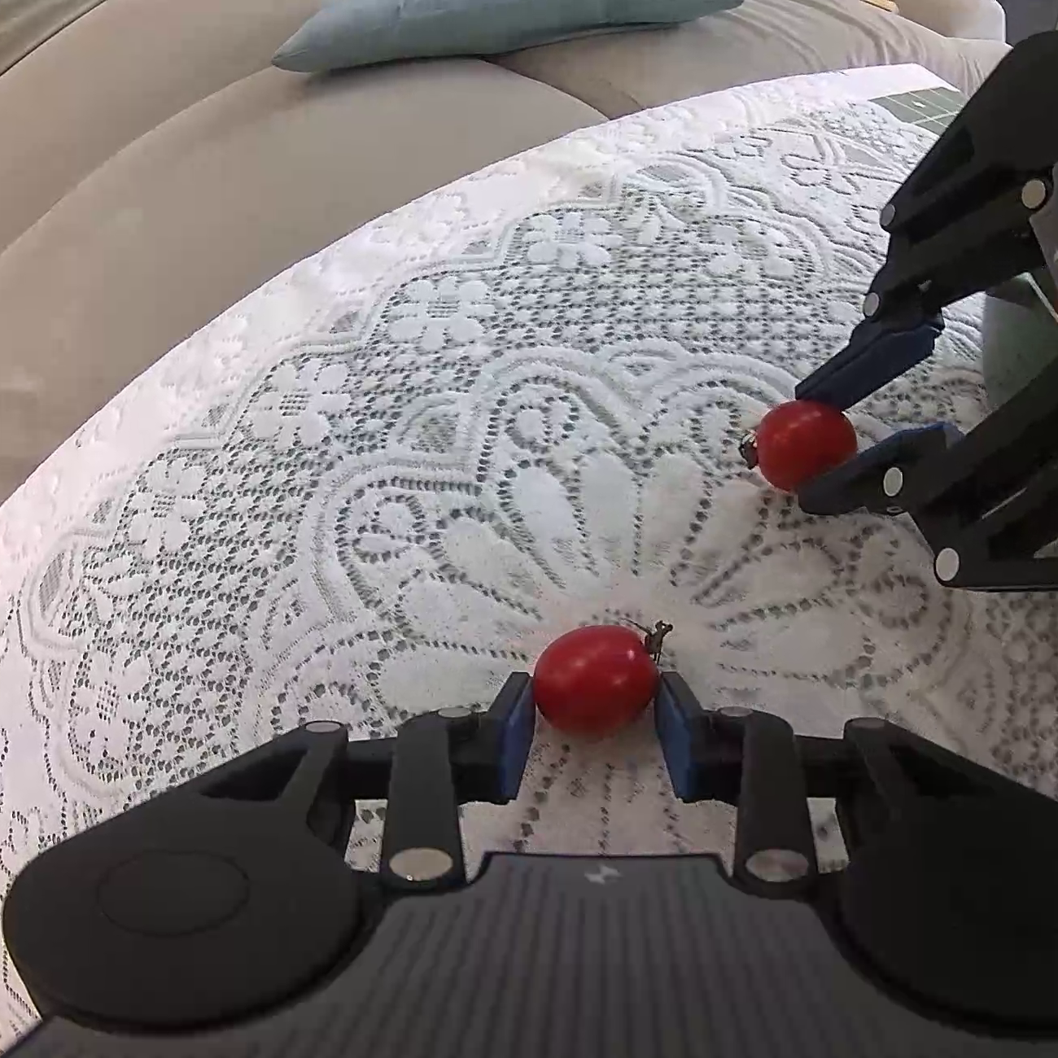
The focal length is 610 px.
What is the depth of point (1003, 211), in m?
0.096
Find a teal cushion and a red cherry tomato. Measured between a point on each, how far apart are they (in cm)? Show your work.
Teal cushion: pixel (424, 38), depth ≈ 39.3 cm
Red cherry tomato: pixel (596, 677), depth ≈ 14.9 cm
Difference in the image plane ≈ 51.9 cm
Depth difference = 39.3 - 14.9 = 24.4 cm
Total distance = √(difference in the image plane² + depth difference²) = √(51.9² + 24.4²) = 57.3 cm
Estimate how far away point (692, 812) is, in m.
0.154
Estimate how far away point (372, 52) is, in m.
0.392
